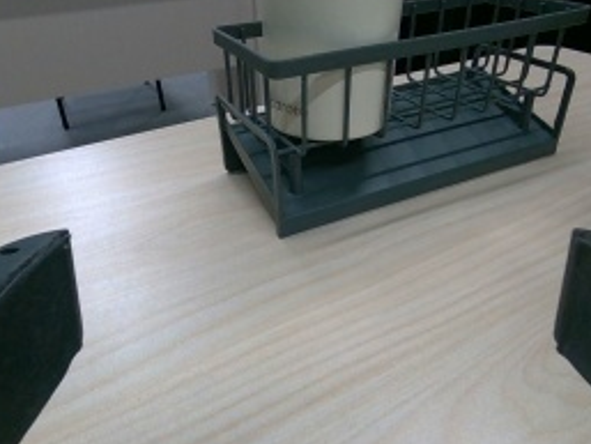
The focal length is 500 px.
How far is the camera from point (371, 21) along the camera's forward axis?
0.261 meters

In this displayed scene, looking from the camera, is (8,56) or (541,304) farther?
(8,56)

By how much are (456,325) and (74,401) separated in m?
0.172

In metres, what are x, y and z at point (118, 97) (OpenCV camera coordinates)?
(-0.844, -0.592, 2.330)

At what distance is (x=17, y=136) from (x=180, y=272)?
2.064m

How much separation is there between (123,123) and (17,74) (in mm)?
746

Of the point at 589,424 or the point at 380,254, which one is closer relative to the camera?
the point at 589,424

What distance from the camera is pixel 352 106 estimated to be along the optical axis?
0.282 meters

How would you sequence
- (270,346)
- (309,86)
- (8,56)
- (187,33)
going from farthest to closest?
(187,33) > (8,56) > (309,86) > (270,346)

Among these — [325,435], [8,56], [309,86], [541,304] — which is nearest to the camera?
[325,435]

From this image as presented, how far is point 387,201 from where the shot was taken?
0.323 m

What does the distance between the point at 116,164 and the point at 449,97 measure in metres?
0.262

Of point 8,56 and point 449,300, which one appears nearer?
point 449,300

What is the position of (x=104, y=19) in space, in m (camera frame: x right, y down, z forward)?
(-0.541, -0.574, 1.376)

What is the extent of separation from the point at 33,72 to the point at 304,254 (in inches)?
54.48

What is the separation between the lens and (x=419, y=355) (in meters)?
0.223

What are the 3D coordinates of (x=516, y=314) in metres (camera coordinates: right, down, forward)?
(0.106, 0.044, 0.244)

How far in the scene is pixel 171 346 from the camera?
229 mm

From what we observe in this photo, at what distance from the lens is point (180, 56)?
5.048ft

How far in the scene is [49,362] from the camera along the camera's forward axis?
8.3cm

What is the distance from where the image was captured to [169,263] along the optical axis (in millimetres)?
280

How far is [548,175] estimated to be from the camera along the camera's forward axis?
354 mm

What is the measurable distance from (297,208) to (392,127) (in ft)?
0.344
